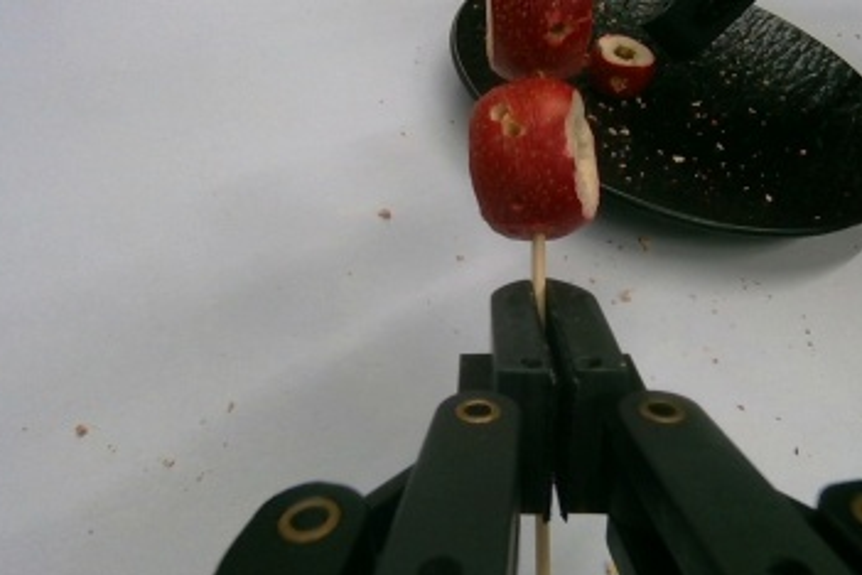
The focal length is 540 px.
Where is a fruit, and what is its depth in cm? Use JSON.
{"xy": [531, 153], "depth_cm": 8.8}
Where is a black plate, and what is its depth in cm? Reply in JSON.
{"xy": [757, 148], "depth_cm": 23.6}
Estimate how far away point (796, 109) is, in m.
0.260
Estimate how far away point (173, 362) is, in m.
0.147
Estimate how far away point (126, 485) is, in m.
0.127
